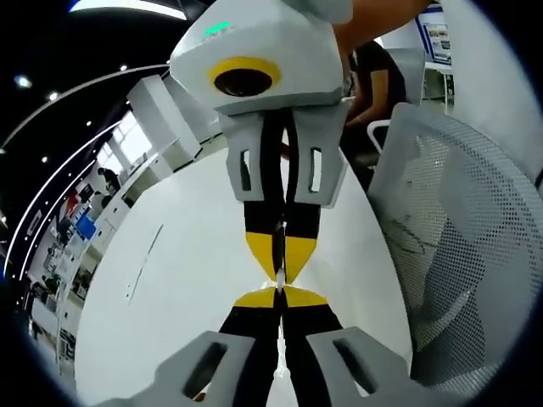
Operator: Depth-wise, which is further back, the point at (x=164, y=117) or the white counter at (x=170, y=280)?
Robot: the point at (x=164, y=117)
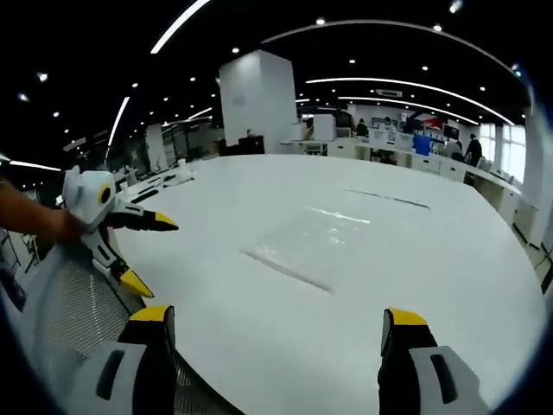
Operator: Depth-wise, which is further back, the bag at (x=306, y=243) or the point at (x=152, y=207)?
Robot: the point at (x=152, y=207)
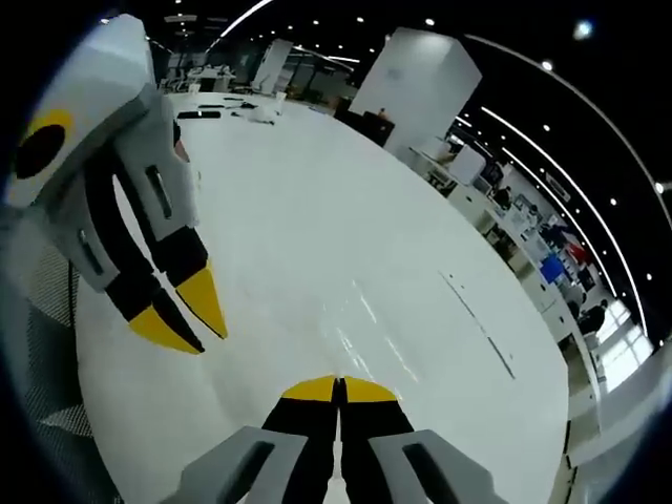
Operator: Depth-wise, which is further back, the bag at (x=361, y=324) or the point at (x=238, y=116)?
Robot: the point at (x=238, y=116)
